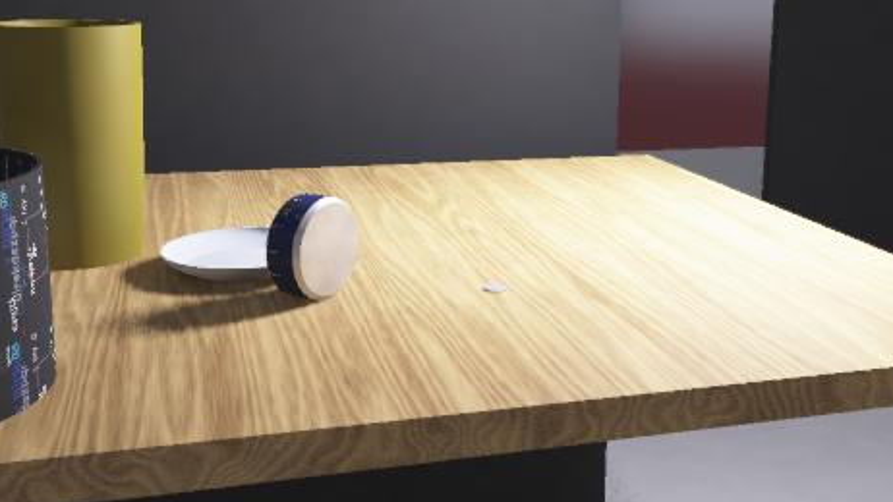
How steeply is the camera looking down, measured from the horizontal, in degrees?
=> approximately 15 deg
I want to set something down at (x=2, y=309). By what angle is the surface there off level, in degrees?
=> approximately 90 deg
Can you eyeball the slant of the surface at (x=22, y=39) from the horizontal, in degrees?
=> approximately 89 deg
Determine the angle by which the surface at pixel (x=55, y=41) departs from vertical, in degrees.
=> approximately 1 deg
